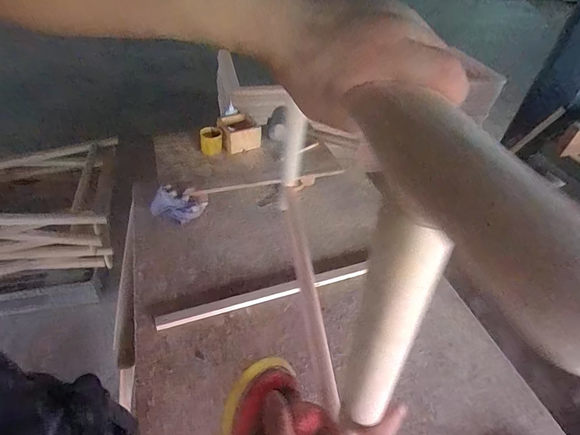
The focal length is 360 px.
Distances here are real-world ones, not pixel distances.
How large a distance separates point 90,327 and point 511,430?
148.3 cm

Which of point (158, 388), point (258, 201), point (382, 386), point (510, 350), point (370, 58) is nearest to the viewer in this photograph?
point (370, 58)

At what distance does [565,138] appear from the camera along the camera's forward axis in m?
1.296

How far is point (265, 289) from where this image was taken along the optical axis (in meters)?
0.869

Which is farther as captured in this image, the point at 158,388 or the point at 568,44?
the point at 568,44

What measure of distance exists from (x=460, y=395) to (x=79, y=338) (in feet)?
4.688

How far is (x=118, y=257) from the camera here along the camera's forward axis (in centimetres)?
141.7

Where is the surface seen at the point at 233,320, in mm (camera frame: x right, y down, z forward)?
(-132, 238, 816)

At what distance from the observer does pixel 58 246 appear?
4.334 feet

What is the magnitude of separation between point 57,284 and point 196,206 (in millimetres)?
804

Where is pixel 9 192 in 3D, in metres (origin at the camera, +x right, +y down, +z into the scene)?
(-1.248, -0.112, 1.514)

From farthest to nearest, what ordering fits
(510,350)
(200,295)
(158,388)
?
(510,350) → (200,295) → (158,388)

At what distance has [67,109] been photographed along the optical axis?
4.542 feet

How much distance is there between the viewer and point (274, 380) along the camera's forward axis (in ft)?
1.313

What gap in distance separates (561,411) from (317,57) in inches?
68.42

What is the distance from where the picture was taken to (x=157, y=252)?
36.30 inches

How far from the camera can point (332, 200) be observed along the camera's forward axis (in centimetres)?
114.2

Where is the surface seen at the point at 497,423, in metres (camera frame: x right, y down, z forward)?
(0.401, 0.401, 0.715)

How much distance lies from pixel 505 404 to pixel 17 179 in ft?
6.141

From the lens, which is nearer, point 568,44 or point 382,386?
point 382,386

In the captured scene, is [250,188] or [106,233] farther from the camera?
[106,233]

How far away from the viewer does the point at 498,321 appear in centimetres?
151.2

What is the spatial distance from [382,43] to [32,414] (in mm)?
418
